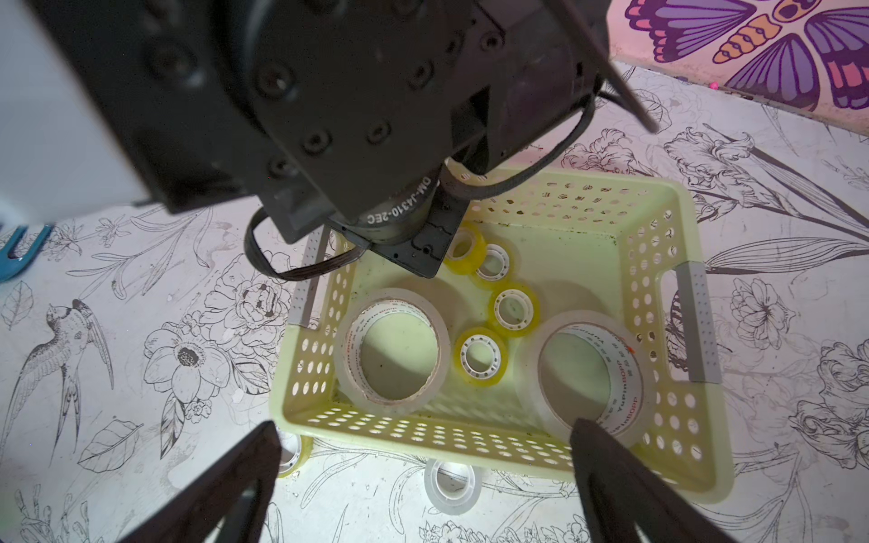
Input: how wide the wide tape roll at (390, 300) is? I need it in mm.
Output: 93 mm
